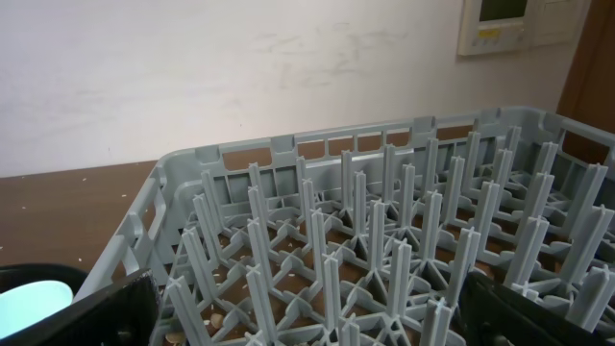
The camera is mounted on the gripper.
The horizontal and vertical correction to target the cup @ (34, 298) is 0.20 metres left and 0.11 metres down.
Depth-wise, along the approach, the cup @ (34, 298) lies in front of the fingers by 0.10 metres.
